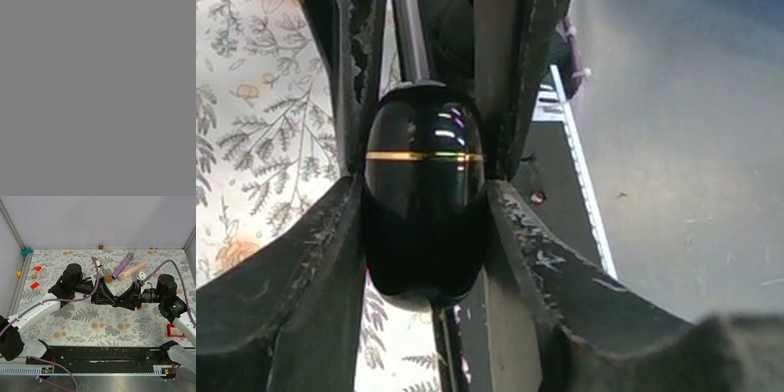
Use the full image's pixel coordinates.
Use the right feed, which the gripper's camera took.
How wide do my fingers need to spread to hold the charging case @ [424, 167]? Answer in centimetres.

That'd be about 2.2 centimetres.

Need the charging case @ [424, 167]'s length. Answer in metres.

Probably 0.041 metres.

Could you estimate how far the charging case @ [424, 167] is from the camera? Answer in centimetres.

Its depth is about 12.3 centimetres.

